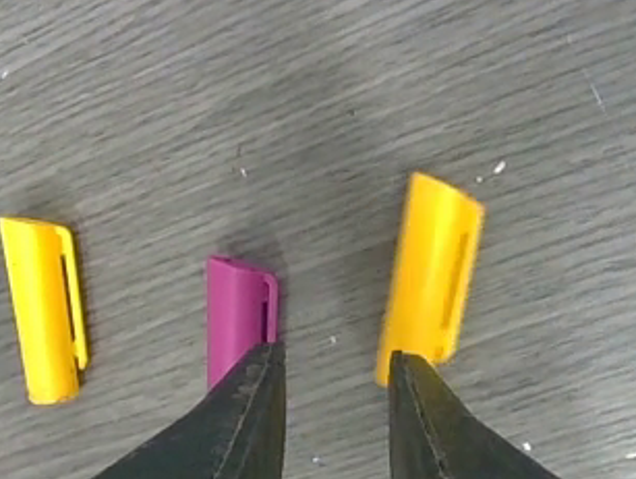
[INFO] pixel (x=268, y=123) depth value (inches): 6.7
[INFO] pixel (x=344, y=67) distance from viewpoint (inches): 6.5
[INFO] pixel (x=440, y=98) range from camera (inches): 6.4
[INFO] estimated depth of pixel (x=562, y=202) (inches): 6.2
